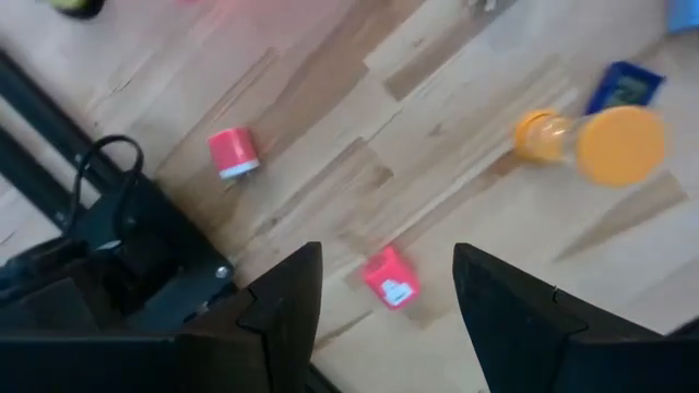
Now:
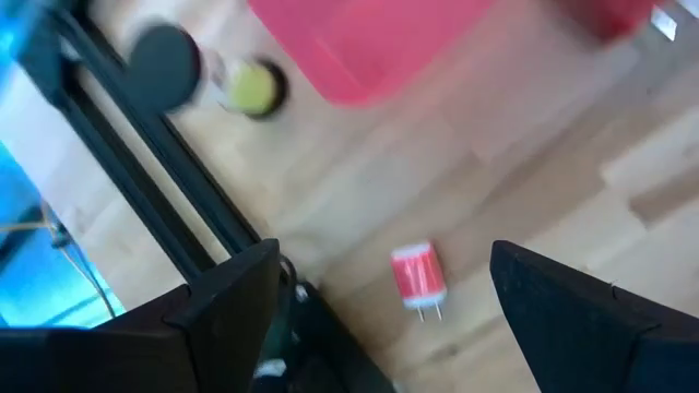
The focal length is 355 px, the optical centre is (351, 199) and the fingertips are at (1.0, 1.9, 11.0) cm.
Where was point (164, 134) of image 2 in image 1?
out of view
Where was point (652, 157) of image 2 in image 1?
[396, 48]
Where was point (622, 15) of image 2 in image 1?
out of view
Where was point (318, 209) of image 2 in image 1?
[146, 107]
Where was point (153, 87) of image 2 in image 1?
out of view
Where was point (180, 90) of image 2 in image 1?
out of view
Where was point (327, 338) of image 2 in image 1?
[162, 221]
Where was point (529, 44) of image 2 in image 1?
out of view
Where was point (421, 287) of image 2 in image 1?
[232, 159]
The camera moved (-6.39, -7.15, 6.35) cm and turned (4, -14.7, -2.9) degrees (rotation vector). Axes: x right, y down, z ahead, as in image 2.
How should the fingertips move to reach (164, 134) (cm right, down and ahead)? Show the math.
Same point in image 1: out of view, so can't triangulate
Depth by eye ≈ 29.4 cm
Right of the camera ≈ -15.7 cm
Down from the camera ≈ -5.4 cm
Offset = (right, down, depth) − fingertips = (-15.7, -5.4, 29.4) − (1.0, 1.9, 11.0) = (-16.7, -7.3, 18.4) cm
Between the fingers? no
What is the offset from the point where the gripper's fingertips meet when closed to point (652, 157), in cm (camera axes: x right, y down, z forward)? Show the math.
Same point in image 1: (396, 48)
Lens distortion: small
With the camera's turn undone = (396, 48) rotated by (-4, 14.7, 2.9) degrees = (499, 72)
Disparity in x = 499 − 652 = -153 px
Pixels from centre = 499 − 351 = 148 px
Depth = (focal length × move right − pixels from centre × move ahead) ÷ disparity = (355 × (-6.39) − 148 × 6.35) ÷ (-153) = (-2268.45 − 939.8) ÷ (-153) = -3208.25 ÷ (-153) = 21.0 cm
Right of the camera ≈ 18.1 cm
Down from the camera ≈ -2.5 cm
Offset = (right, down, depth) − fingertips = (18.1, -2.5, 21.0) − (1.0, 1.9, 11.0) = (17.1, -4.4, 10.0) cm
Between the fingers? no
